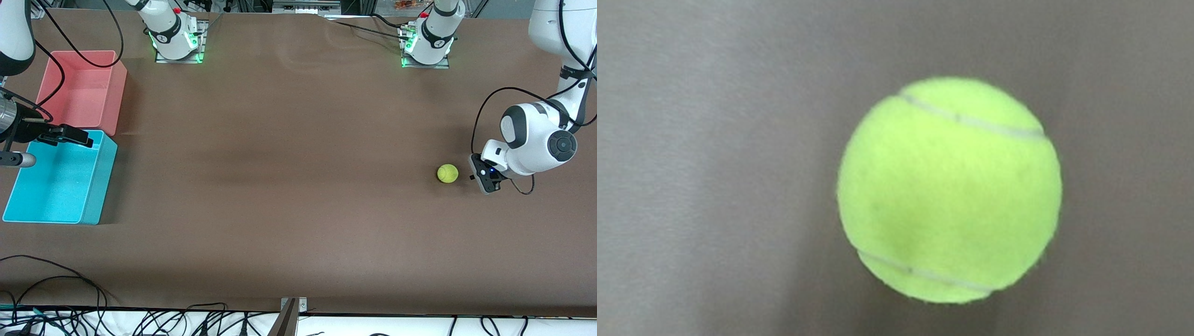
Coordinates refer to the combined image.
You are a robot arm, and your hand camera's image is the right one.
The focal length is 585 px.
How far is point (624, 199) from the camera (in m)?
0.20
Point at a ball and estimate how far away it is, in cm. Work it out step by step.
Position in the image: (951, 190)
Opposite edges: (891, 96), (1008, 286)
Size in pixels = √((1008 − 891)² + (286 − 96)²) = 223 px
Actual size ≈ 6.4 cm
Depth = focal length × actual size / size in pixels = 585 × 6.4 / 223 = 16.8 cm
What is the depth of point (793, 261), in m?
0.21
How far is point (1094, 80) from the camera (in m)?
0.21
